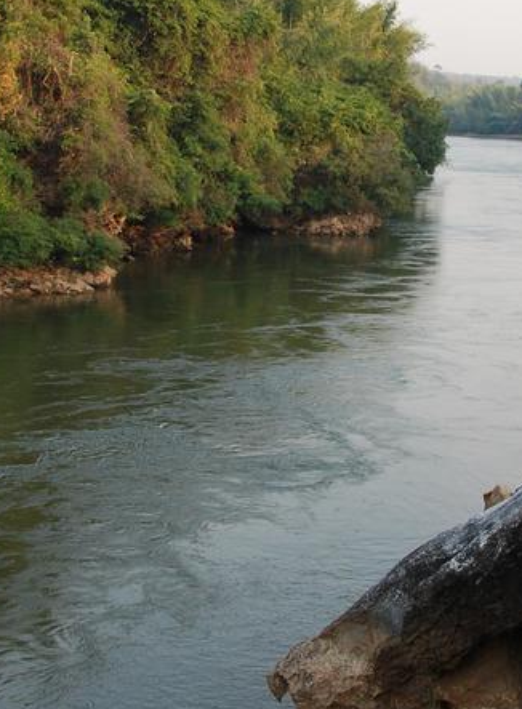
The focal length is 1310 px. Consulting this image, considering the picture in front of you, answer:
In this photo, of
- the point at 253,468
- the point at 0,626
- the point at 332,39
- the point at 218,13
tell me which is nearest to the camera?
the point at 0,626

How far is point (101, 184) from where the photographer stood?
1094 inches

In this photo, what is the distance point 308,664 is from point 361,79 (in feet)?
144

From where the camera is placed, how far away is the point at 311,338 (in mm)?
22819

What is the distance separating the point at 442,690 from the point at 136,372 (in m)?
12.1

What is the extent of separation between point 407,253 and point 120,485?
20.1 m

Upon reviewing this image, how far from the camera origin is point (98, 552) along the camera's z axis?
12983 mm

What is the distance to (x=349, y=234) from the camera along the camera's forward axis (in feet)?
123

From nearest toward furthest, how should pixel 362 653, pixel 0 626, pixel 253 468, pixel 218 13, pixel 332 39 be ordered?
pixel 362 653 < pixel 0 626 < pixel 253 468 < pixel 218 13 < pixel 332 39

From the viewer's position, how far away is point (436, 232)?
1517 inches

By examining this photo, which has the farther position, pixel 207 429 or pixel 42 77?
pixel 42 77

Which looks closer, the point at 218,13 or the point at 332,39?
the point at 218,13

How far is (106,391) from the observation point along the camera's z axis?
1891cm

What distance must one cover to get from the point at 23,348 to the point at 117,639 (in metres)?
11.2

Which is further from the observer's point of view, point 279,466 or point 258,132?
point 258,132

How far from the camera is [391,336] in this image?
23.0 metres

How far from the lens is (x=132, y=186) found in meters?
28.9

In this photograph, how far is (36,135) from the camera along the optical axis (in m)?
27.5

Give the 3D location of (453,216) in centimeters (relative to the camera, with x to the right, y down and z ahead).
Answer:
(638, -456, 4308)

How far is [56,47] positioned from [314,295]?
7416 millimetres

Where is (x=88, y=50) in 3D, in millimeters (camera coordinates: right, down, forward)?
(-3808, -6740, 29097)

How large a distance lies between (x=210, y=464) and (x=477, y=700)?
7511mm

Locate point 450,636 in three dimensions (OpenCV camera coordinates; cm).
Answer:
(119, 176, 825)
